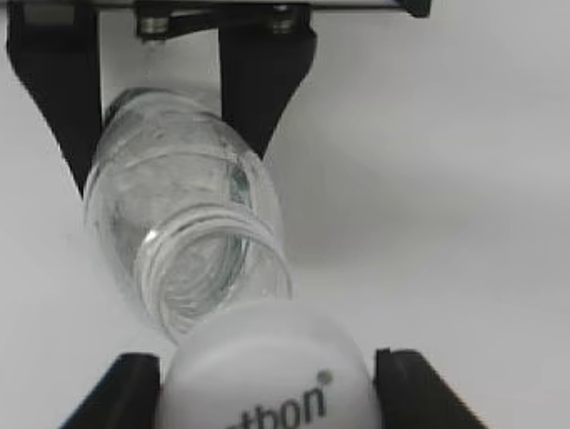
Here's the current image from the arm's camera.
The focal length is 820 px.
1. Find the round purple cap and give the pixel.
Not in frame
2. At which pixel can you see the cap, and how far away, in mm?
(269, 426), 104 millimeters
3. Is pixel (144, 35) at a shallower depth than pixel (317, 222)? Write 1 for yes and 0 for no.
1
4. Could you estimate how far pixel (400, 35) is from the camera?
337 millimeters
